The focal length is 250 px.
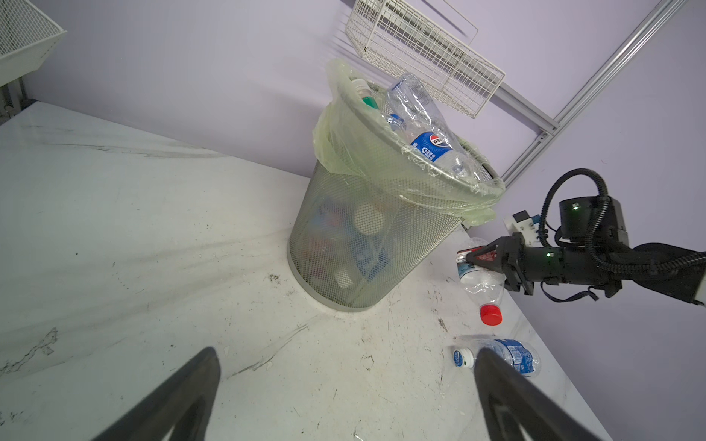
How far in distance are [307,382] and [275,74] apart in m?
0.530

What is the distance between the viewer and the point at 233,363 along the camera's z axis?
311 millimetres

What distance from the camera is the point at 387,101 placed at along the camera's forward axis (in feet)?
1.378

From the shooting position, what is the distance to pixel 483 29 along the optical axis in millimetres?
553

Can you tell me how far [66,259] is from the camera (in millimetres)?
303

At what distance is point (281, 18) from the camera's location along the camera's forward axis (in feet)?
1.531

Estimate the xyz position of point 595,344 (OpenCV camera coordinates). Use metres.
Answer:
(0.601, 0.287, 0.635)

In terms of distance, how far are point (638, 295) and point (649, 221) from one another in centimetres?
16.0

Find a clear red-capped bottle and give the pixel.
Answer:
(483,285)

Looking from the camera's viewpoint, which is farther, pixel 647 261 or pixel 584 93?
pixel 584 93

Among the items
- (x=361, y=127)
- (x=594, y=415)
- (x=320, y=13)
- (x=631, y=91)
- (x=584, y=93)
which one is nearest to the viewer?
(x=361, y=127)

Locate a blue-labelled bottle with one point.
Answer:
(512, 353)

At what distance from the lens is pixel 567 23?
0.587 meters

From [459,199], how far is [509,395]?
0.718ft

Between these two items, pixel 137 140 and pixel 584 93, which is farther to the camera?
pixel 584 93

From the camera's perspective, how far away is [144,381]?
263mm

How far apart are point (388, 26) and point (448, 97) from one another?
0.198m

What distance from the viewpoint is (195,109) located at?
53.3 centimetres

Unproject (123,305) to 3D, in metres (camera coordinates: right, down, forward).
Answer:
(-0.272, 0.094, 0.298)
